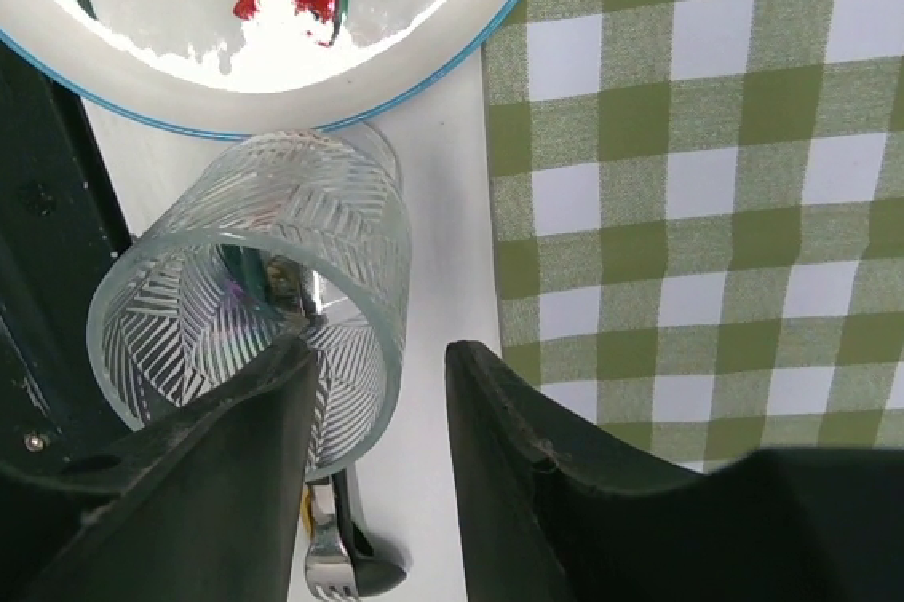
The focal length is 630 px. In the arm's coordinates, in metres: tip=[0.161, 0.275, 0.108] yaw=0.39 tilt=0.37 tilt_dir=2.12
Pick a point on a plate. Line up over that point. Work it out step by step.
Plate: pixel (206, 11)
Spot straight below the gripper: (378, 345)
Offset right in the image ≈ -0.060 m
Offset up in the image ≈ 0.064 m
Image right, in the arm's axes = (cos(yaw), sin(yaw)) = (cos(0.39), sin(0.39)) = (0.925, 0.380)
Image up, in the arm's axes = (-sin(yaw), cos(yaw)) = (-0.380, 0.925)
Move = offset right * image right + offset up * image up = -0.060 * (0.925, 0.380) + 0.064 * (-0.380, 0.925) = (-0.080, 0.036) m
New position = tip + move = (0.161, 0.275) + (-0.080, 0.036) = (0.081, 0.311) m
Distance to move = sqrt((-0.080)^2 + 0.036^2) = 0.088 m
Lined up before the move (within 0.02 m)? 0.088 >= 0.02, so no
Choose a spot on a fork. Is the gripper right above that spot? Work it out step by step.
Fork: pixel (331, 578)
Spot straight below the gripper: (378, 345)
Offset right in the image ≈ -0.028 m
Offset up in the image ≈ -0.193 m
Image right, in the arm's axes = (cos(yaw), sin(yaw)) = (cos(0.39), sin(0.39)) = (0.925, 0.380)
Image up, in the arm's axes = (-sin(yaw), cos(yaw)) = (-0.380, 0.925)
Move = offset right * image right + offset up * image up = -0.028 * (0.925, 0.380) + (-0.193) * (-0.380, 0.925) = (0.047, -0.189) m
New position = tip + move = (0.161, 0.275) + (0.047, -0.189) = (0.208, 0.086) m
Distance to move = sqrt(0.047^2 + (-0.189)^2) = 0.195 m
Lined up (within 0.02 m)? 0.195 >= 0.02, so no
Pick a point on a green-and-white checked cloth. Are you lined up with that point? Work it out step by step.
Green-and-white checked cloth: pixel (697, 71)
Spot straight below the gripper: (378, 345)
Offset right in the image ≈ 0.098 m
Offset up in the image ≈ 0.046 m
Image right, in the arm's axes = (cos(yaw), sin(yaw)) = (cos(0.39), sin(0.39)) = (0.925, 0.380)
Image up, in the arm's axes = (-sin(yaw), cos(yaw)) = (-0.380, 0.925)
Move = offset right * image right + offset up * image up = 0.098 * (0.925, 0.380) + 0.046 * (-0.380, 0.925) = (0.073, 0.080) m
New position = tip + move = (0.161, 0.275) + (0.073, 0.080) = (0.234, 0.355) m
Distance to move = sqrt(0.073^2 + 0.080^2) = 0.108 m
Lined up (within 0.02 m)? 0.108 >= 0.02, so no
